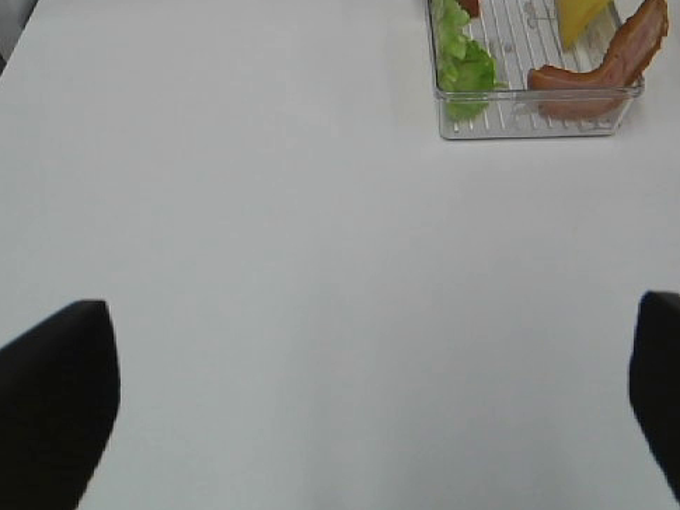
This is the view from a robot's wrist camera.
fingertips to the lettuce at (464, 63) under 20 centimetres?
Answer:
No
